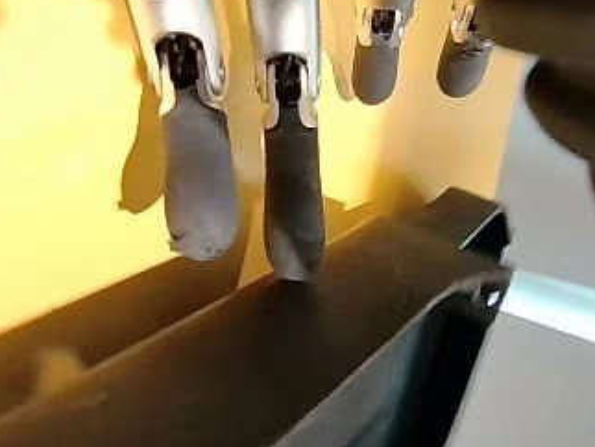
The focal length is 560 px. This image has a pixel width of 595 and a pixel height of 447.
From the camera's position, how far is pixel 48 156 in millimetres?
90

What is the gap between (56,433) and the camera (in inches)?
3.19

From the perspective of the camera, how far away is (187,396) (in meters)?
0.094

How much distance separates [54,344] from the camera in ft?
0.288

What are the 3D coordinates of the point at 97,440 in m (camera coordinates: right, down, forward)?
(-0.027, 0.029, 0.082)

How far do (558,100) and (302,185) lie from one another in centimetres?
6.6

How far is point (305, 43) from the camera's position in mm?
120

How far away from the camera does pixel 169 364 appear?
0.325 feet

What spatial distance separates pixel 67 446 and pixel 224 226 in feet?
0.118

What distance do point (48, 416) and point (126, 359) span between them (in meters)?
0.015

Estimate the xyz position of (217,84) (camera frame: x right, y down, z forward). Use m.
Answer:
(-0.015, -0.026, 0.105)

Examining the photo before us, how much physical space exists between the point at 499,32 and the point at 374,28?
3.10 inches

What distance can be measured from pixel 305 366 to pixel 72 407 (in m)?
0.040

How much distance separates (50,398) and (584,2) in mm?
86

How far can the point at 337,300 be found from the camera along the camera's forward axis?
0.428ft

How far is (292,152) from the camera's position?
0.126 m

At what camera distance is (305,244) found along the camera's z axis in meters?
0.126

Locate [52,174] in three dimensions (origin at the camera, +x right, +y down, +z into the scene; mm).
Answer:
(-39, -8, 94)
